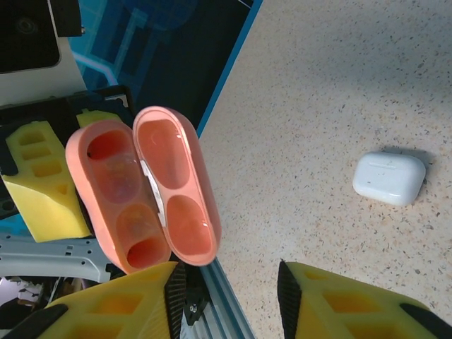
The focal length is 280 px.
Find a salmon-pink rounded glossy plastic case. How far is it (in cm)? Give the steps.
Location: (142, 181)
Opposite edges: (88, 211), (207, 177)
Span in the image = √((207 − 88)² + (211 − 177)²) = 124 px
True span ≈ 4.5 cm
Depth = focal length × true span / span in the image = 280 × 4.5 / 124 = 10.2 cm
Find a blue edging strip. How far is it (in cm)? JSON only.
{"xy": [229, 63], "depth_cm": 70.7}
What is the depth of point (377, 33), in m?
0.322
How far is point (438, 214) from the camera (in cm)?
21.7
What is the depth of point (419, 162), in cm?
22.7
